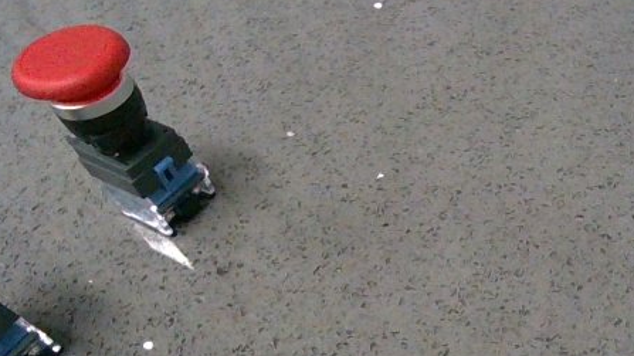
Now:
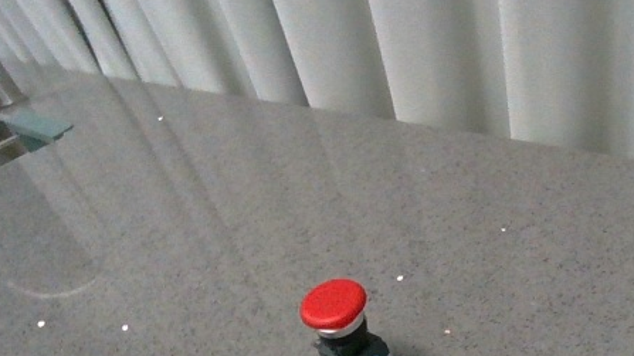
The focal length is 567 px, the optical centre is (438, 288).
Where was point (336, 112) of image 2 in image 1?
out of view
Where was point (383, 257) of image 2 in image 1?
[209, 38]
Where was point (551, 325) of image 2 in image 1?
[433, 125]
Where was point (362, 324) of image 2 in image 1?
[131, 100]
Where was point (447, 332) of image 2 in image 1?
[290, 135]
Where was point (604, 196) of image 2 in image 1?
out of view
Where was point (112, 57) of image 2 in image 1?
out of view
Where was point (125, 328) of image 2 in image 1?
out of view
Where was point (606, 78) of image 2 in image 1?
out of view
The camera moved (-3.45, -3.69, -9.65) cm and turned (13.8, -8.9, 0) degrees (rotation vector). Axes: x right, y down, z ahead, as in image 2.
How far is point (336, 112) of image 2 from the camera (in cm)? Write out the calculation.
Same point in image 1: out of view, so can't triangulate
Depth by eye: about 72.3 cm
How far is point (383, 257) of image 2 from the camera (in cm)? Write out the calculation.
Same point in image 1: (209, 38)
Lens distortion: small
Without the rotation = (209, 38) rotated by (-13.8, 8.9, 0) degrees = (318, 196)
Shift in x = 318 - 383 = -65 px
Pixels from centre = 318 - 438 = -120 px
Depth = (focal length * move right - pixels from centre * move ahead) / shift = (567 * (-3.45) - (-120) * (-9.65)) / (-65) = (-1956.15 - 1158) / (-65) = -3114.15 / (-65) = 47.9 cm
